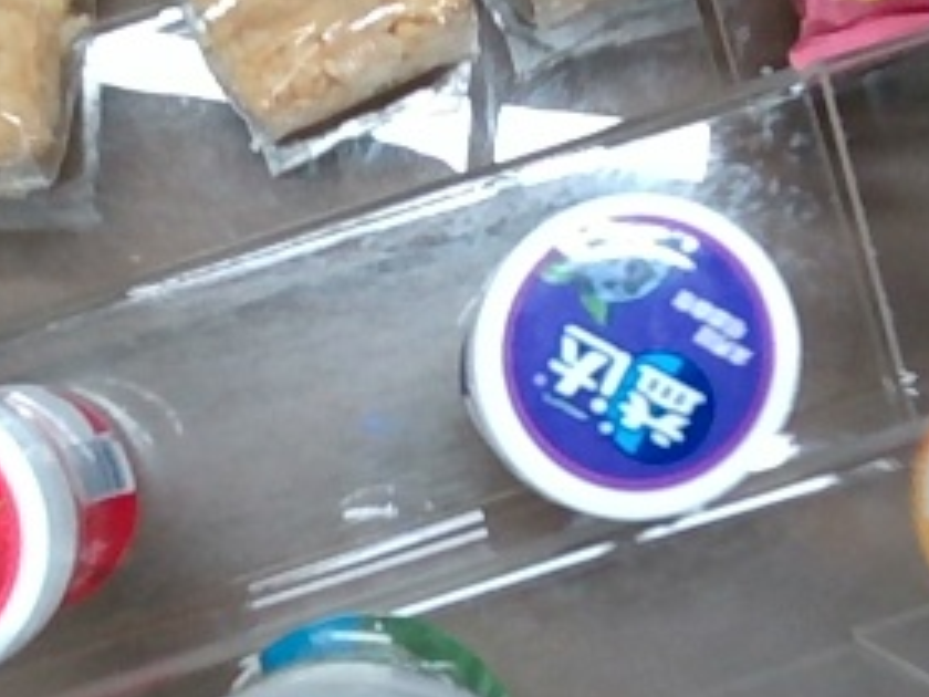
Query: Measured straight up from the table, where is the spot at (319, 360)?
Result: Measured up from the table, the spot at (319, 360) is at 0.0 centimeters.
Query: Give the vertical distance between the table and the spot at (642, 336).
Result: Measured up from the table, the spot at (642, 336) is at 17.1 centimeters.
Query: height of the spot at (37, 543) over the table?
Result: Measured up from the table, the spot at (37, 543) is at 17.0 centimeters.
